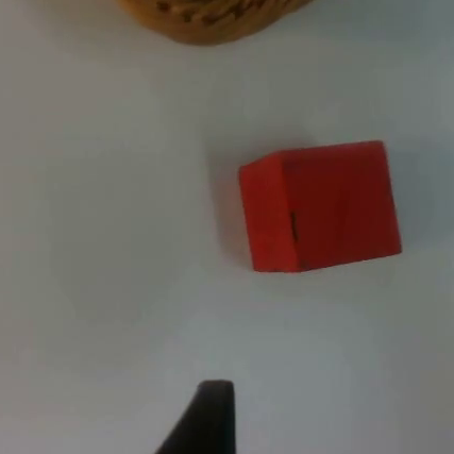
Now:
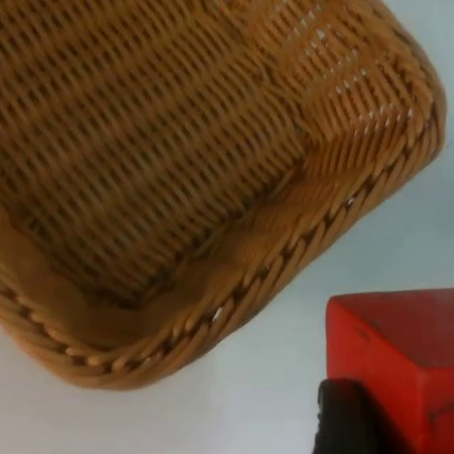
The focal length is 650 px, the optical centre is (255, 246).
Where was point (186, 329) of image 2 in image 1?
out of view
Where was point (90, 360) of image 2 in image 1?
[173, 9]
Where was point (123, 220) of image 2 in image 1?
out of view
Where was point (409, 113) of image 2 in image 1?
out of view
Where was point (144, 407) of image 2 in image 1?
[188, 102]
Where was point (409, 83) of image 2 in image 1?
out of view
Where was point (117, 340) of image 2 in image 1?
[190, 4]
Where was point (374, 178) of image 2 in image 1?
out of view
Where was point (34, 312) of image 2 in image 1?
out of view
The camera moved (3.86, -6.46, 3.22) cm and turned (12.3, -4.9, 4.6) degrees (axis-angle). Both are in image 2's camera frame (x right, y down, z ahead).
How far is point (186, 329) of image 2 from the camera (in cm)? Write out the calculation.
Same point in image 1: out of view, so can't triangulate
Depth by eye ≈ 21.5 cm
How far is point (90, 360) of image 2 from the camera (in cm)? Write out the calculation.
Same point in image 1: (173, 9)
Lens distortion: small
With the camera's turn undone = (173, 9) rotated by (-12.3, 4.9, -4.6) degrees = (220, 163)
Shift in y = 163 − 360 = -197 px
Pixels from centre = 163 − 246 = -83 px
Depth = (focal length × move down − pixels from centre × move ahead) ÷ shift = (650 × (-6.46) − (-83) × 3.22) ÷ (-197) = (-4199 − (-267.26)) ÷ (-197) = -3931.74 ÷ (-197) = 20.0 cm
